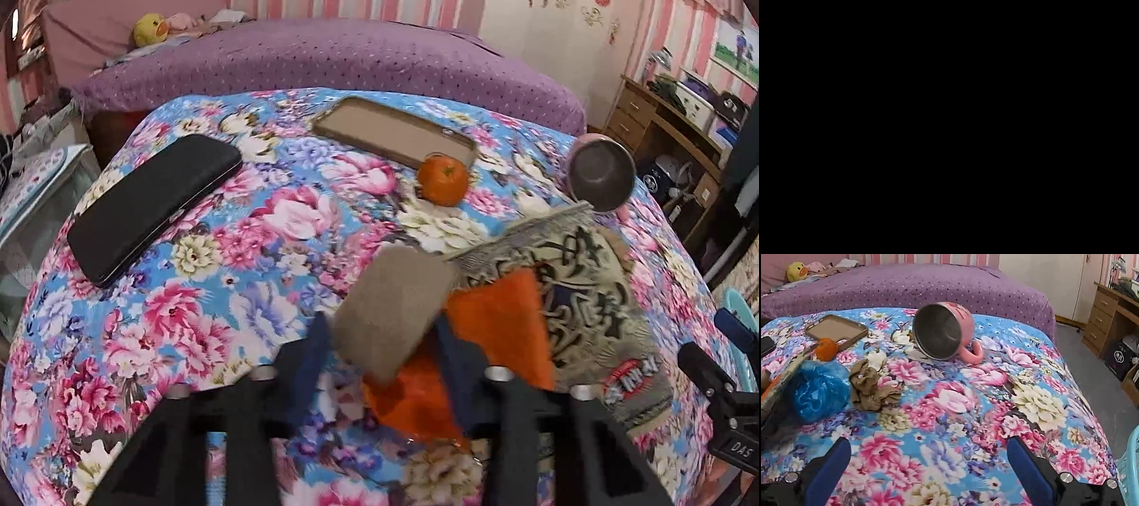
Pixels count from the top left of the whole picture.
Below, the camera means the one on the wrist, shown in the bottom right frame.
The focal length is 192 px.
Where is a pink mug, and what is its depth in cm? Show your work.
Pixel: (946, 333)
Endpoints: (945, 360), (951, 302)
Size in the image = sqrt((951 - 945)^2 + (360 - 302)^2) = 58 px
Real size: about 7.6 cm
Distance = focal length * real size / size in the image = 192 * 7.6 / 58 = 25.2 cm
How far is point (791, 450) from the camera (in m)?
0.139
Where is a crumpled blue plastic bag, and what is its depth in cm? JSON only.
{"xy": [819, 392], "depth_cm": 14.4}
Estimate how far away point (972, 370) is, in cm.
23.8
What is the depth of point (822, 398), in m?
0.144
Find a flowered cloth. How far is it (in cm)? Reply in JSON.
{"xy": [934, 432], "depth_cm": 16.7}
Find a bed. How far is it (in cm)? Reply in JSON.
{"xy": [958, 284], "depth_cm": 84.4}
